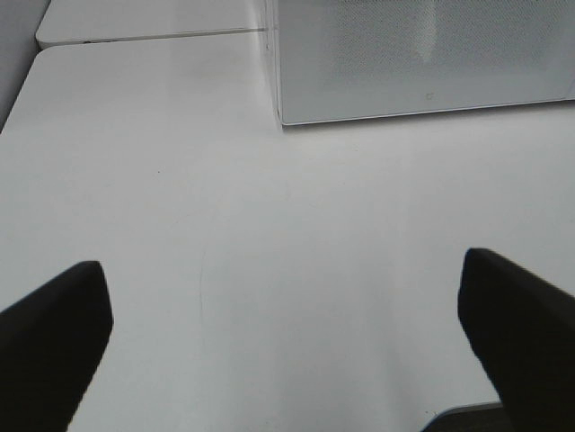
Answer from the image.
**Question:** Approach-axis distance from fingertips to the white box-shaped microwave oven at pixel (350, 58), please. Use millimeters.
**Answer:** 393 millimeters.

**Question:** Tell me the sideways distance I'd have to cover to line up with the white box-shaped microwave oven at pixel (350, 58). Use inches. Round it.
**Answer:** Right by 3 inches.

